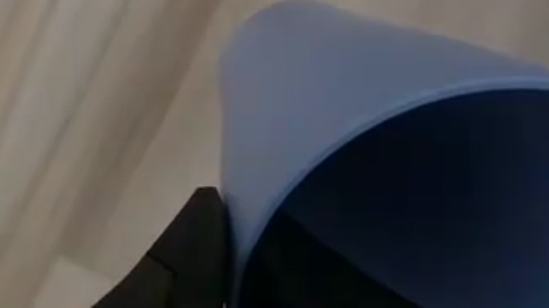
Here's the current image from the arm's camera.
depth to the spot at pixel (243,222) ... 9cm.
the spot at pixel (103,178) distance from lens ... 32cm.
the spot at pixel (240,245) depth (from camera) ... 8cm.
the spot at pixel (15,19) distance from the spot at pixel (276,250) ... 28cm.
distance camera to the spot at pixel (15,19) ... 30cm.
